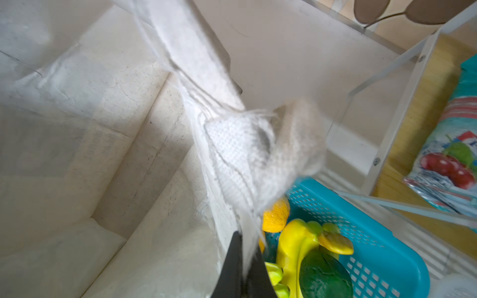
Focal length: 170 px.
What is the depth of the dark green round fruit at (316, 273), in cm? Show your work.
Actual span ≈ 6.4 cm
Edge pixels: (299, 273), (348, 273)
Span in the image = 348 - 299 = 49 px
Depth = focal length × actual span / span in the image = 170 × 6.4 / 49 = 22.2 cm
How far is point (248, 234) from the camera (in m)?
0.080
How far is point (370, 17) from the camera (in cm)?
37.2
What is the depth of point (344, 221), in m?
0.235
